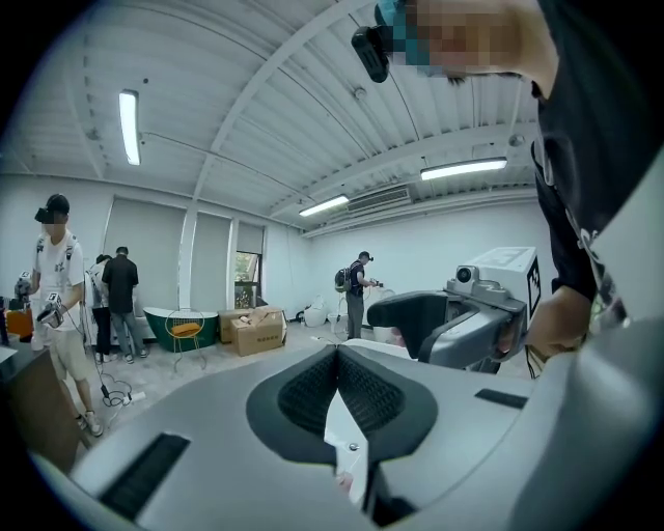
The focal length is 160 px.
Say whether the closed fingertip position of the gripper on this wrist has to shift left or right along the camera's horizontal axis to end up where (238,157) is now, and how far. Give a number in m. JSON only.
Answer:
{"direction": "left", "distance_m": 1.434}

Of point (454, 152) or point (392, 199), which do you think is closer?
point (454, 152)

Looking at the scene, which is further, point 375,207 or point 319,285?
point 319,285

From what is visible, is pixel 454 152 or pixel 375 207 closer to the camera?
pixel 454 152

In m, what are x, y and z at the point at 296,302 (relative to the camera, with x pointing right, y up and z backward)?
(-1.089, -1.108, -4.510)

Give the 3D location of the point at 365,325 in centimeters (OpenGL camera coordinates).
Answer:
(79.4, -145.5, -360.2)

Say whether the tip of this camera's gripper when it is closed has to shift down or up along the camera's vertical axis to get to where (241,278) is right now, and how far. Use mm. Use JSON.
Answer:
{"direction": "down", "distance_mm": 286}

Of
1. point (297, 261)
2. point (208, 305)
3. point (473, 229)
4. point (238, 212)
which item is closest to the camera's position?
point (473, 229)

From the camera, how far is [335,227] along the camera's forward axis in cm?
401.6

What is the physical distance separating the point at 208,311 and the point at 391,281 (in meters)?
4.163

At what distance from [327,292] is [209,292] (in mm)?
3025

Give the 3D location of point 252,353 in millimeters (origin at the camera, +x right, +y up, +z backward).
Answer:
(-1333, -1468, -2236)

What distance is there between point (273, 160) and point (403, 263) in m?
3.193

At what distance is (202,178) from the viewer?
1.985 meters

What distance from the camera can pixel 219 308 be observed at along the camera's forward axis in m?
3.020

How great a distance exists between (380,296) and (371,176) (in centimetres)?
246.7

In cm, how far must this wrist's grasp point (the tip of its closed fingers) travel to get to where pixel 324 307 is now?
425.0

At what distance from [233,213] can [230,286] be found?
174.7cm

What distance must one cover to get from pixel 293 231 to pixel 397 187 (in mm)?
3158

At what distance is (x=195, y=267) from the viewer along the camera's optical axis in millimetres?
2679

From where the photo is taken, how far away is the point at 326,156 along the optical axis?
2032mm

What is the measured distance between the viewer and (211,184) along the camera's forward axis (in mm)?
2402

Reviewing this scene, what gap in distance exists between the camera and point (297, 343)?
2.817m

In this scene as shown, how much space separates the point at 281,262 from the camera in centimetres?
426.3

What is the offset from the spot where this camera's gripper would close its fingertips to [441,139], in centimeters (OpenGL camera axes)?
(135.7, 163.9, -130.2)

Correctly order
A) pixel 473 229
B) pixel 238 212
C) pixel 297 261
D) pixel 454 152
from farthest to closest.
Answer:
pixel 297 261 → pixel 238 212 → pixel 473 229 → pixel 454 152

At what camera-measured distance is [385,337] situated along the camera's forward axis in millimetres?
2675
